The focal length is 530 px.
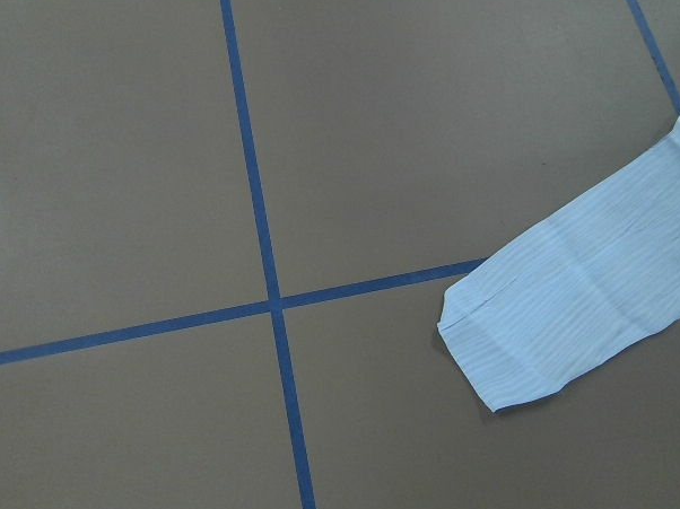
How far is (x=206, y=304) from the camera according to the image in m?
0.44

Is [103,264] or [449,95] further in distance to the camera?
[449,95]

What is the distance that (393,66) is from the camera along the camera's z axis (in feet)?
1.65

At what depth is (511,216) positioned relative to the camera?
459 millimetres

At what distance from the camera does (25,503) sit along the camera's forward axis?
392 mm

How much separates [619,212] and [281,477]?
0.36 m

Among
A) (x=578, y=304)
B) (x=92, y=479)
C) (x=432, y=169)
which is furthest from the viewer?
(x=432, y=169)

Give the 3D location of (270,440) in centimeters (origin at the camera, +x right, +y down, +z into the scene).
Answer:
(-5.4, 14.4, 40.5)

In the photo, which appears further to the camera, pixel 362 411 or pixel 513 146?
pixel 513 146

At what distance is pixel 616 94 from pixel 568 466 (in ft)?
1.11

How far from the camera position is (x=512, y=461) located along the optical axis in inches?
15.76

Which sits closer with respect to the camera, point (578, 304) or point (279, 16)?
point (578, 304)

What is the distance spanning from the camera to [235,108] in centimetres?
49.0

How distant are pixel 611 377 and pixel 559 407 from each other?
50mm

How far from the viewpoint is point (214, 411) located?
411 mm

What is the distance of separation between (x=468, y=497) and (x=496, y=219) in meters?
0.23

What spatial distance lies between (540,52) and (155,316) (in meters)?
0.43

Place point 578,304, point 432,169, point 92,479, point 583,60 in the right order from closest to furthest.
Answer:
1. point 92,479
2. point 578,304
3. point 432,169
4. point 583,60

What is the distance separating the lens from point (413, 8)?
523mm

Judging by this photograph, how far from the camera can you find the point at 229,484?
39.6cm

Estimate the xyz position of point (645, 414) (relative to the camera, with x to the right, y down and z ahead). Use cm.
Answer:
(24.0, 12.6, 41.0)

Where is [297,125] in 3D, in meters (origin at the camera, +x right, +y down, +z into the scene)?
(-0.039, -0.119, 0.485)

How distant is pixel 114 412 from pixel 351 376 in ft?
0.62
